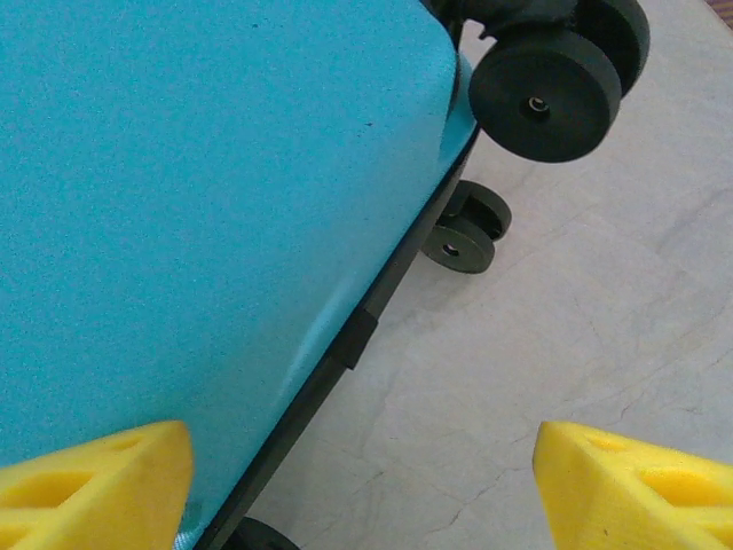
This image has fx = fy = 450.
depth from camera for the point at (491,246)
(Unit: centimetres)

Estimated at 29.9 cm.

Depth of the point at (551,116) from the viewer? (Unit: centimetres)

About 17.4 cm from the camera.

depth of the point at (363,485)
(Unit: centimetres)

28.9 cm from the camera.

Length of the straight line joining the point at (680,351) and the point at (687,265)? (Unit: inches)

They're about 2.8 in apart.

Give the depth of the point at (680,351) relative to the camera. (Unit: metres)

Approximately 0.326 m.

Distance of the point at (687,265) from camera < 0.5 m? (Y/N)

Y

